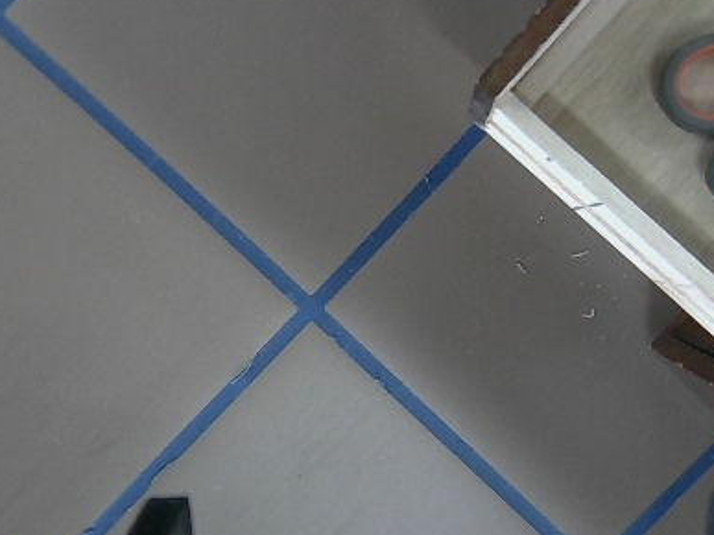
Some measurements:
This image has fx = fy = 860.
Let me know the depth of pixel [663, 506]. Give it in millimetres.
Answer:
Around 511 mm.
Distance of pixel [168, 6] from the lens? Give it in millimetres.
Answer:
Around 474 mm.
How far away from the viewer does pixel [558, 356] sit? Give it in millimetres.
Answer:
Around 499 mm.
